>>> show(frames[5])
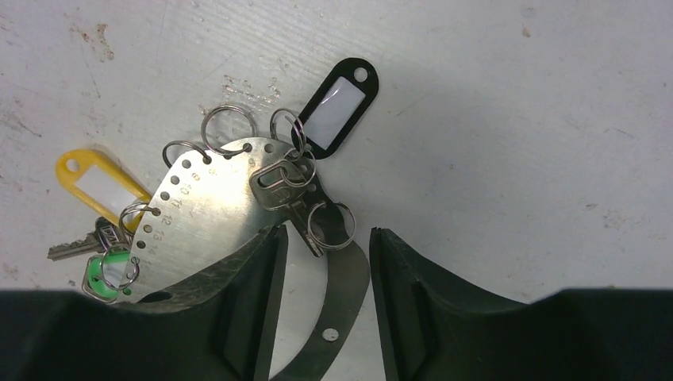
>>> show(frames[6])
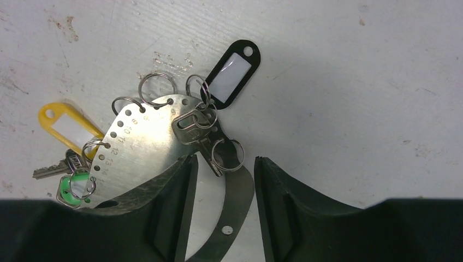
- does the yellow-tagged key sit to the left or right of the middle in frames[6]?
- Left.
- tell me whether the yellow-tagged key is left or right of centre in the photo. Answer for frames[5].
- Left.
